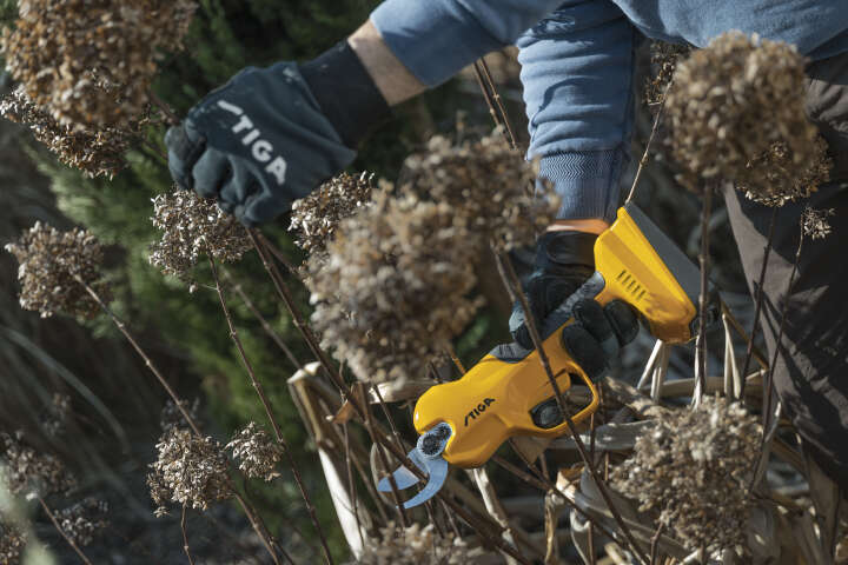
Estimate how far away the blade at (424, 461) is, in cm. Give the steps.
Opposite edges: (446, 423), (382, 492)
Actual span ≈ 7.9 cm
Span in pixels = √((446 − 382)² + (492 − 423)²) = 94 px
Focal length ≈ 2110 px
Depth = focal length × actual span / span in pixels = 2110 × 7.9 / 94 = 177.3 cm
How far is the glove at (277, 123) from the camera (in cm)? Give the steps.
Opposite edges: (177, 185), (358, 59)
Actual span ≈ 18.0 cm
Span in pixels = √((358 − 177)² + (185 − 59)²) = 221 px
Depth = focal length × actual span / span in pixels = 2110 × 18.0 / 221 = 171.9 cm
